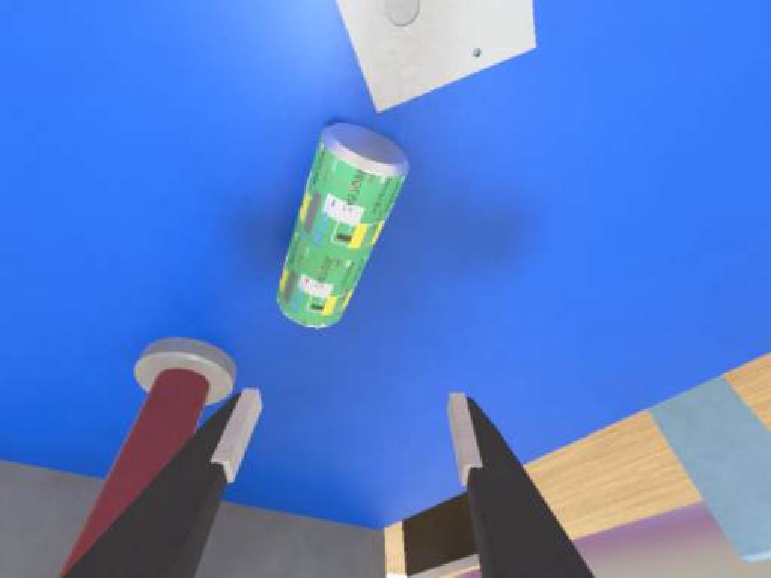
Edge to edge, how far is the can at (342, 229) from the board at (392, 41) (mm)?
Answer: 13mm.
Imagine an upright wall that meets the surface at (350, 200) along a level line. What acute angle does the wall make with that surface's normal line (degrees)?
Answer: 6°.
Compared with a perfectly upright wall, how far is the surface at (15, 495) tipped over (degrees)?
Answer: 0°.
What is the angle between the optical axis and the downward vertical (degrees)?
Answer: 42°.
